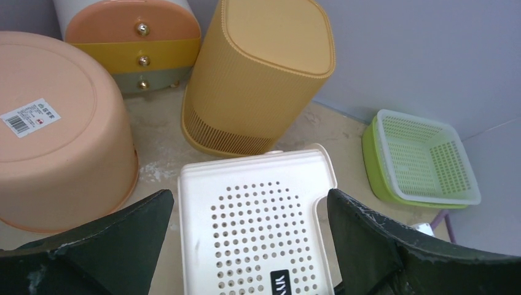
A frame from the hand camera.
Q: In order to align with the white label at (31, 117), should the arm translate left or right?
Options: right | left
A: left
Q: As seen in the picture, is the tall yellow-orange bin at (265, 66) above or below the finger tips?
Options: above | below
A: above
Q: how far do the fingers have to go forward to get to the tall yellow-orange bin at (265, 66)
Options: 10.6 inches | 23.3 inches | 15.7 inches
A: 10.6 inches
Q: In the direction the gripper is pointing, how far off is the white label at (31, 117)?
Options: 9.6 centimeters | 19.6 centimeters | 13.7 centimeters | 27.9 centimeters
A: 13.7 centimeters
